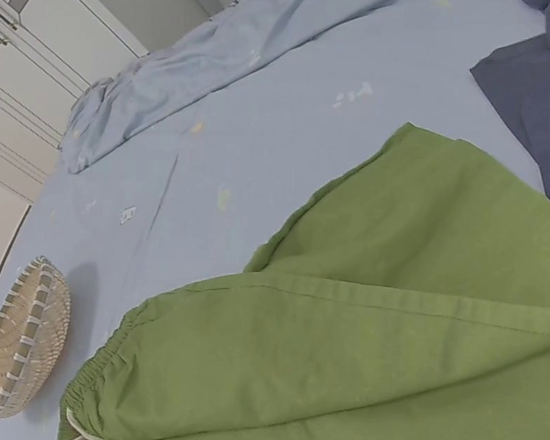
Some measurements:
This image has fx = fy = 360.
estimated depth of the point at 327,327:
236 millimeters.
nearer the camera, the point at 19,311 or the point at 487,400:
The point at 487,400.
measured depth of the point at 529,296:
187 millimeters.
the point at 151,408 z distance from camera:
272 millimeters.
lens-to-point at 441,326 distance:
200 millimeters.
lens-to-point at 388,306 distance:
223 millimeters.
